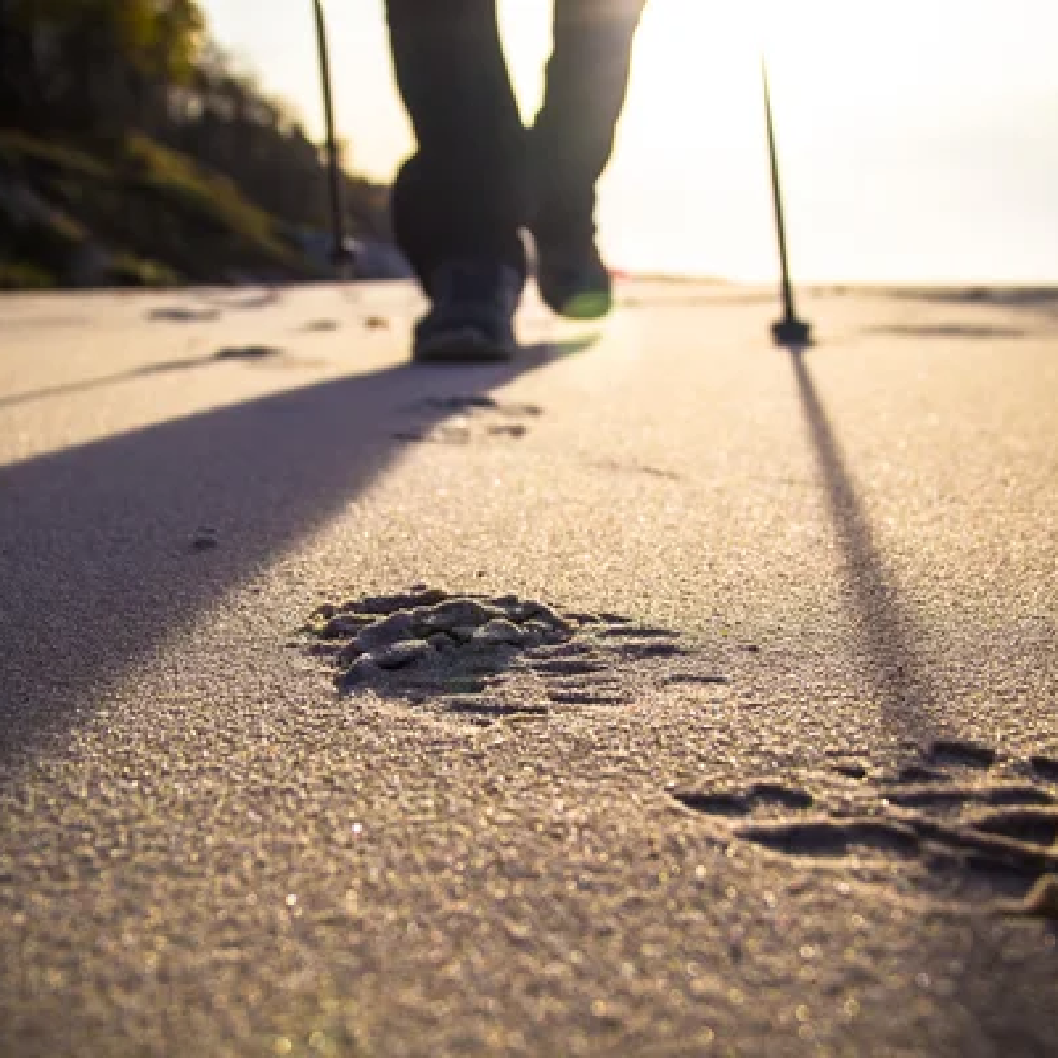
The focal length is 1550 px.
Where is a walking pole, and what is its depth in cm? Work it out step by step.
Position in the image: (789, 318)
Edges: (760, 54), (794, 347)
Size in the image = sqrt((794 - 760)**2 + (347 - 54)**2) = 295 px
True size ~ 37.0 cm
Distance = focal length * true size / size in the image = 1550 * 37.0 / 295 = 194.4 cm
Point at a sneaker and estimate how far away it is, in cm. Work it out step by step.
Position in the image: (469, 313)
Edges: (427, 361), (509, 265)
Size in the image = sqrt((509 - 427)**2 + (361 - 265)**2) = 126 px
True size ~ 13.4 cm
Distance = focal length * true size / size in the image = 1550 * 13.4 / 126 = 164.8 cm
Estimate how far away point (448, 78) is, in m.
1.620
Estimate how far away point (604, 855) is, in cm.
46.9
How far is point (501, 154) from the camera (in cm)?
168.2
